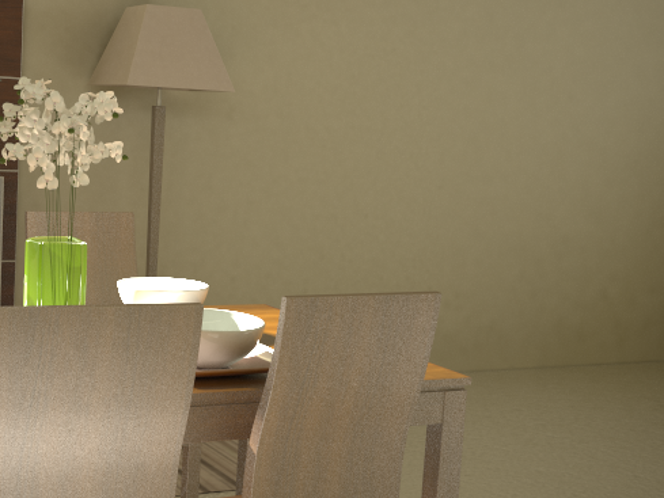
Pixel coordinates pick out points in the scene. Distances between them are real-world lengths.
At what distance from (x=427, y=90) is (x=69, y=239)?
3899 millimetres

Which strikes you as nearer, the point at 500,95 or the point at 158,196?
the point at 158,196

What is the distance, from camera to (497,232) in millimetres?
6712

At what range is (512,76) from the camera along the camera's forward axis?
21.8ft

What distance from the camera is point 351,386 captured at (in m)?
2.31

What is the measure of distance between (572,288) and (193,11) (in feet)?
9.78

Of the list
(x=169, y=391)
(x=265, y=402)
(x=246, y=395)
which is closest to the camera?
(x=169, y=391)

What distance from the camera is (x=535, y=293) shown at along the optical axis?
22.6 feet

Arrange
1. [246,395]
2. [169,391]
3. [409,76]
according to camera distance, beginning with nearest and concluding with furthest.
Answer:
[169,391] < [246,395] < [409,76]

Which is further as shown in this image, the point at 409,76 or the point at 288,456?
the point at 409,76

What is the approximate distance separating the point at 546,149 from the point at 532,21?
0.71 m

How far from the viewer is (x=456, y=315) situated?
664 centimetres

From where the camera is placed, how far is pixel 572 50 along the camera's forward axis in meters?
6.81

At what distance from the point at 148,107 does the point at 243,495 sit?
3.54m

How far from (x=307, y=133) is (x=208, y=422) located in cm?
377

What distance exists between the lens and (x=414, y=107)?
250 inches

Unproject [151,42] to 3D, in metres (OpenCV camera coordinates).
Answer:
(-0.76, -0.87, 5.03)

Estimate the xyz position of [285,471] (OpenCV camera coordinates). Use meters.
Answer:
(-0.09, 0.43, 2.31)

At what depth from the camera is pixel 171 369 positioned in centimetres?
203

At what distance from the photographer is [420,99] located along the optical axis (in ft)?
20.8

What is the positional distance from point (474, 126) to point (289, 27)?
4.04ft

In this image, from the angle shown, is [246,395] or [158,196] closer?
[246,395]

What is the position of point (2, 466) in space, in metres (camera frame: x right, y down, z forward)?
(-0.55, 0.36, 1.95)
